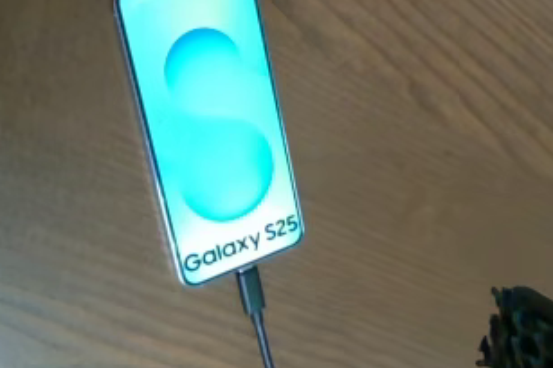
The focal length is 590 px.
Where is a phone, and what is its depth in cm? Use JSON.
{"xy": [186, 11], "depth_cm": 26.8}
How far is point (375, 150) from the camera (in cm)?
33.5
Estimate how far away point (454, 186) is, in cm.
36.6
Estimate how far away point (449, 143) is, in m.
0.36
